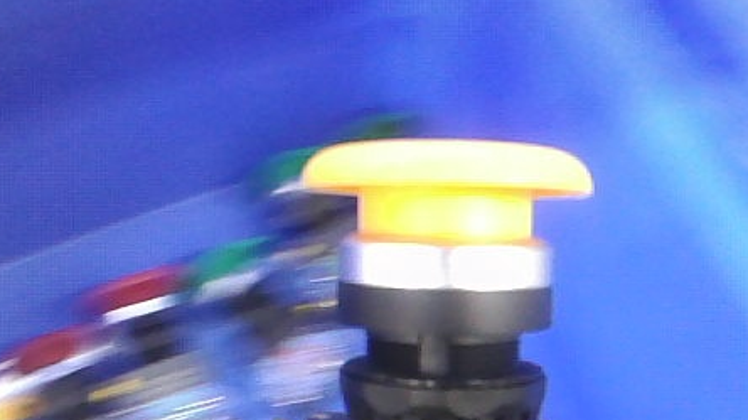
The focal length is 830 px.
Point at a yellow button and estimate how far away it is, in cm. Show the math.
Position in the image: (428, 191)
Opposite edges: (336, 192), (590, 192)
Span in the image = 590 - 336 = 254 px
Physical span ≈ 3.5 cm
Distance = focal length * physical span / span in the image = 830 * 3.5 / 254 = 11.4 cm
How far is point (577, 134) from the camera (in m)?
0.278
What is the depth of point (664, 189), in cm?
24.8
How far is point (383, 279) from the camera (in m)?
0.107
